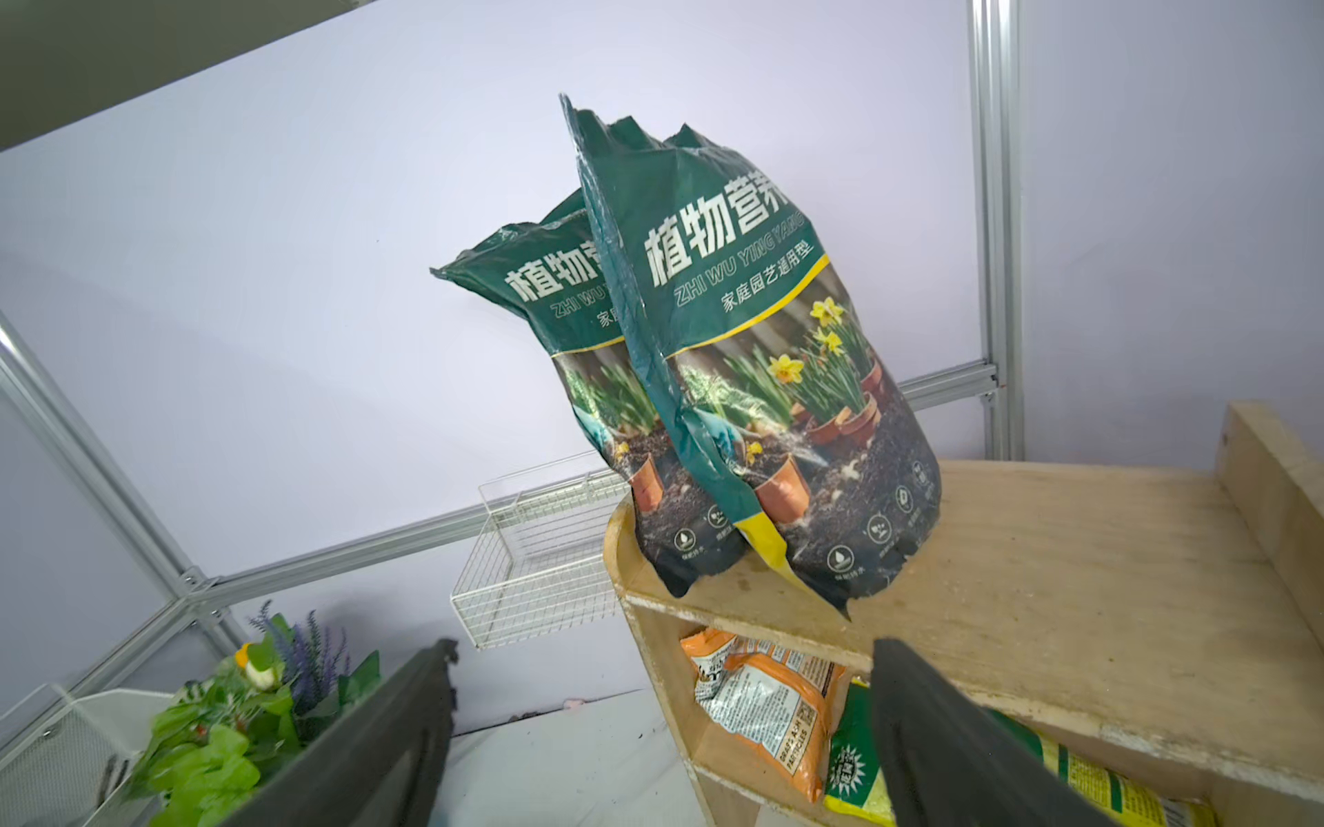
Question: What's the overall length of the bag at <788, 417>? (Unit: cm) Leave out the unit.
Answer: 29.8

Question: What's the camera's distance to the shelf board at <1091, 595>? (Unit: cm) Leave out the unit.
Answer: 26.7

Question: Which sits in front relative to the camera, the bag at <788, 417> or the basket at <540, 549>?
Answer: bag

